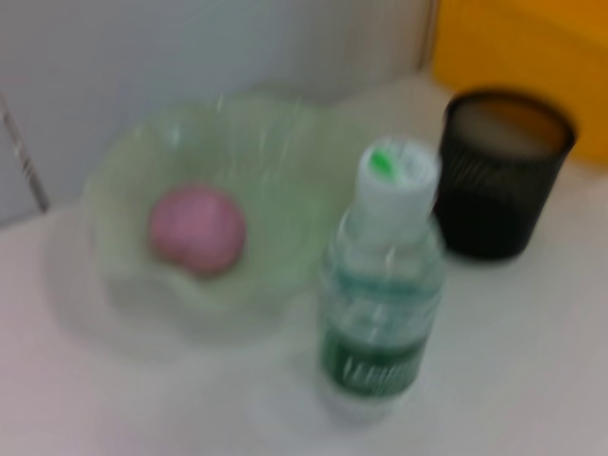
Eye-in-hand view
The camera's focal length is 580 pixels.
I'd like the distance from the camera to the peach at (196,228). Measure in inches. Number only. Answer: 14.9
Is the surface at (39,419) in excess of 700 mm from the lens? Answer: no
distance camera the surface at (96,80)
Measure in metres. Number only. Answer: 0.410
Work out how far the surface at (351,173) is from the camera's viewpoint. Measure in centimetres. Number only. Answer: 45.3
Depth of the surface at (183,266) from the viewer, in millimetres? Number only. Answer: 393
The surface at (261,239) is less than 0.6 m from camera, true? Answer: yes
